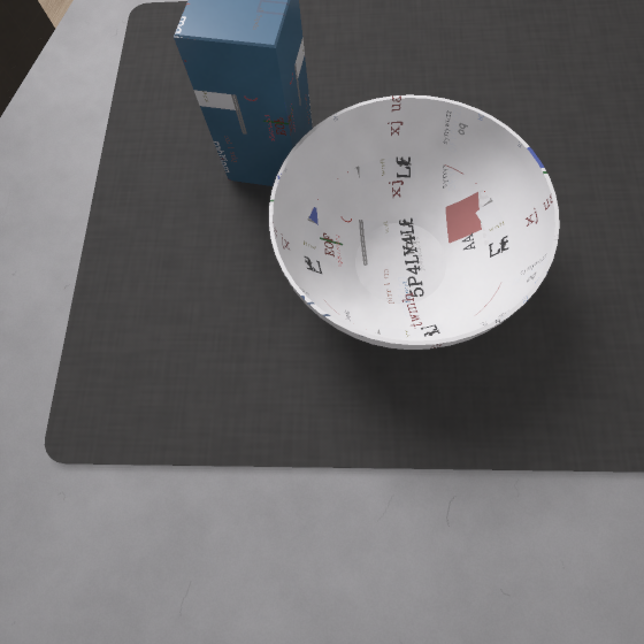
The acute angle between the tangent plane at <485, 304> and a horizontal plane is 52 degrees.
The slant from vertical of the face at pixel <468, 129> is 14 degrees.
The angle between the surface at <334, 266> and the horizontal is 40 degrees.
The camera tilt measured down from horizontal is 70 degrees.
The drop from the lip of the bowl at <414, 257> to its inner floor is 0.054m.
